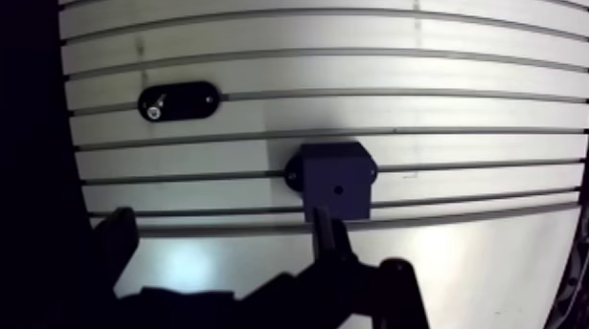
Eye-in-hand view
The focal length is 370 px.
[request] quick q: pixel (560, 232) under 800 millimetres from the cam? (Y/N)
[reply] Y
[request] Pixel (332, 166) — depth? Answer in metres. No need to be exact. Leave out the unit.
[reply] 0.39
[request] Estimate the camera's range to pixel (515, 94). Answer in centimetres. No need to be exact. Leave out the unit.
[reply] 45
